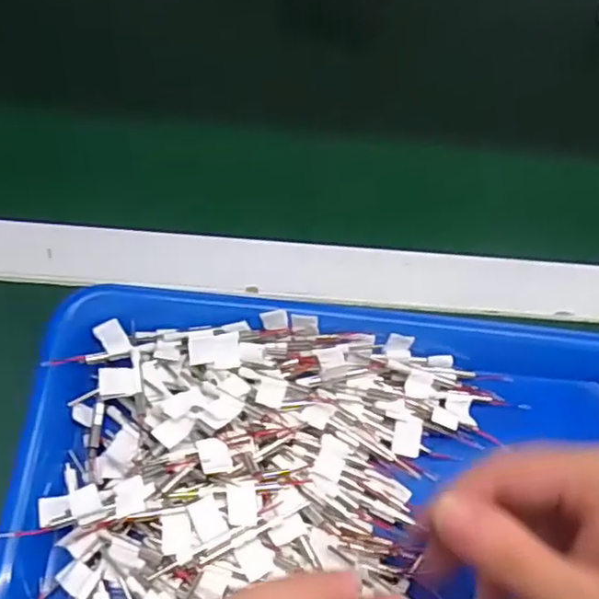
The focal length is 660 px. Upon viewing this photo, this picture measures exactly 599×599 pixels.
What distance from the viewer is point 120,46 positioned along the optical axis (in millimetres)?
611

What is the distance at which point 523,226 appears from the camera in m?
0.61

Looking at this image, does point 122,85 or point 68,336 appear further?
point 122,85

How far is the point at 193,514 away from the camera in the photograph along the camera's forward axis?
0.30 m

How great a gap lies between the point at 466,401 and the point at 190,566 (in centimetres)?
17.2

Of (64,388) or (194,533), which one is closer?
(194,533)

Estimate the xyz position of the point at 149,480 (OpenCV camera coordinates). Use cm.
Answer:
(-7.2, 8.7, 30.8)

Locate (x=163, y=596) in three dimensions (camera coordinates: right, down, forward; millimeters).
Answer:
(-62, 135, 287)

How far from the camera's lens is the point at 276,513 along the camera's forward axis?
0.31 m

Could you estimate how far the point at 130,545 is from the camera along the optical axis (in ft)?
0.98

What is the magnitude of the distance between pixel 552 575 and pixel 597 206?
1.422 feet

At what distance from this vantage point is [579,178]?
58.2 cm

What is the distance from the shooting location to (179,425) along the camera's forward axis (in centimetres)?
32.1

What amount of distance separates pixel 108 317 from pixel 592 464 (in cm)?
24.3

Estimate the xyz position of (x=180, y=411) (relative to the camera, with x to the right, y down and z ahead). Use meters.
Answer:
(-0.058, 0.055, 0.318)

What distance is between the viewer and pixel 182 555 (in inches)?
11.55

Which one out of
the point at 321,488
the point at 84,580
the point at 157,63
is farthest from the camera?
the point at 157,63

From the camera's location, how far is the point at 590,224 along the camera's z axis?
1.917 feet

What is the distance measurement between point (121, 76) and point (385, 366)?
41.1 cm

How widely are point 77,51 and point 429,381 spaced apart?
1.483ft

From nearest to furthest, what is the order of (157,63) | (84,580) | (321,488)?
(84,580), (321,488), (157,63)

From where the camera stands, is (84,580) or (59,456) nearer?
(84,580)

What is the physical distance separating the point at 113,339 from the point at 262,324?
3.20 inches
